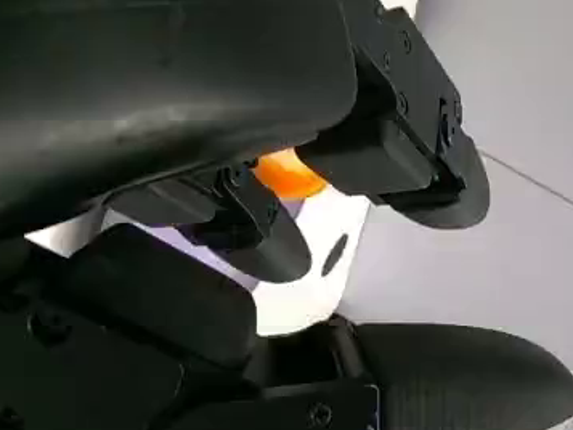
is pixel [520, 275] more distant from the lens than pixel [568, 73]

Yes.

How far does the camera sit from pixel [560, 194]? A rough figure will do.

58 centimetres.

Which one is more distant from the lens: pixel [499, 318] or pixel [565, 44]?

Pixel [499, 318].

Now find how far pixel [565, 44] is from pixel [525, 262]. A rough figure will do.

22 centimetres.

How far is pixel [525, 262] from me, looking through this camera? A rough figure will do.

63 centimetres.

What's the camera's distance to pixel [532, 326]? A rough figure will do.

67 centimetres.

